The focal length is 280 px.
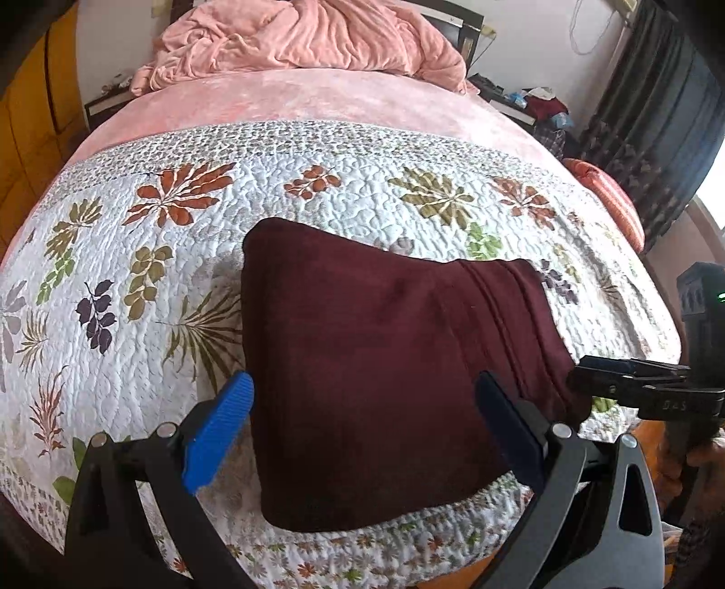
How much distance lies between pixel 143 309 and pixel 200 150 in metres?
0.323

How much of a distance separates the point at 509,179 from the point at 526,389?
0.493m

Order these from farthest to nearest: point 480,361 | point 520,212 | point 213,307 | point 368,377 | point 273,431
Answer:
1. point 520,212
2. point 213,307
3. point 480,361
4. point 368,377
5. point 273,431

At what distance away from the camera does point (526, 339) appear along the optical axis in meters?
0.214

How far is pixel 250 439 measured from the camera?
18.6cm

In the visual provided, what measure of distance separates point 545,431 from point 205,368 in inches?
9.34

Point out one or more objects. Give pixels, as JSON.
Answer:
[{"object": "plush pink blanket", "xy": [316, 41]}]

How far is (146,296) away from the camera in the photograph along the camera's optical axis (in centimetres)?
22.2

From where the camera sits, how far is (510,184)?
1.601 ft

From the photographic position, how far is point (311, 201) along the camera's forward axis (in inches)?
13.28

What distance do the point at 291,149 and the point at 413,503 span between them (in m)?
0.483

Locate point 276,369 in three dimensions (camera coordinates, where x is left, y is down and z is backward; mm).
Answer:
(52, 41, -154)

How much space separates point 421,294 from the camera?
0.725 ft

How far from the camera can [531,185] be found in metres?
0.523

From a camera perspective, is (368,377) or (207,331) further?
(207,331)

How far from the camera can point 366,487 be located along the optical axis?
0.421 feet

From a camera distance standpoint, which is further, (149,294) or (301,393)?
(149,294)

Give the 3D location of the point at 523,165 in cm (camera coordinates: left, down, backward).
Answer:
(-42.9, -36.2, -59.7)
